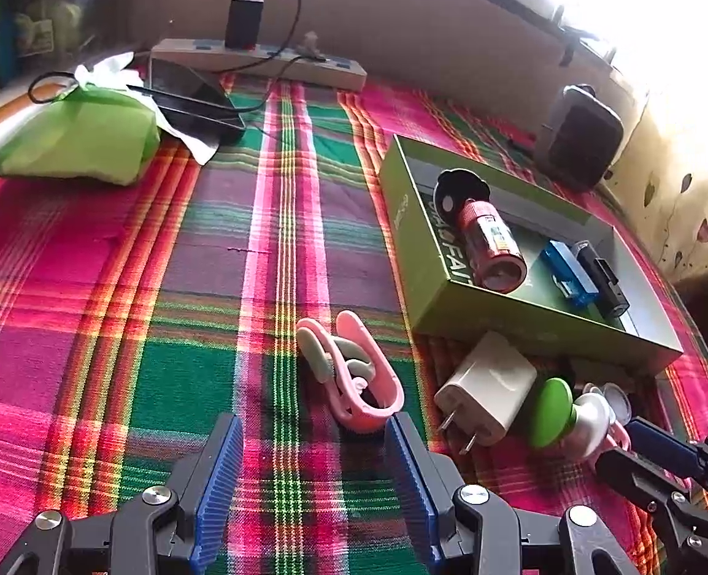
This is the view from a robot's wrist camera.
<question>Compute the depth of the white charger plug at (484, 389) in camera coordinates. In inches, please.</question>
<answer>5.6 inches.</answer>
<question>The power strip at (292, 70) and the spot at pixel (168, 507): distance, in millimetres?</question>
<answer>441 millimetres.</answer>
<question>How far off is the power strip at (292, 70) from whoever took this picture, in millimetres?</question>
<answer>384 millimetres.</answer>
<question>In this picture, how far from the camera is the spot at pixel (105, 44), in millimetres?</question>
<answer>381 millimetres.</answer>
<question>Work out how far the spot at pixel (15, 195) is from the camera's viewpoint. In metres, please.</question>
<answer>0.156 metres.</answer>
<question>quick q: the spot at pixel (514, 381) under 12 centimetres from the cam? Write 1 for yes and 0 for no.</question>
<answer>0</answer>
